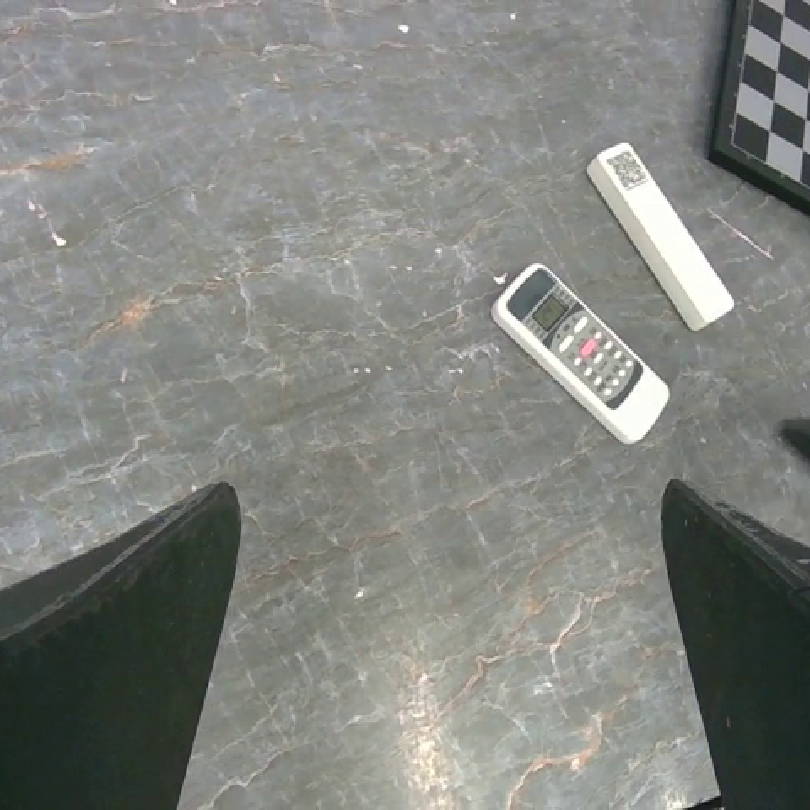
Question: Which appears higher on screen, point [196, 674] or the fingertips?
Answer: the fingertips

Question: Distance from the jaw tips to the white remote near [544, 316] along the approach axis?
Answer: 27.2 centimeters

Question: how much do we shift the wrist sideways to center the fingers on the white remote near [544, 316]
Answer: 6.0 centimeters right

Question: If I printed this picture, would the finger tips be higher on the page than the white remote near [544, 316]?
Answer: no

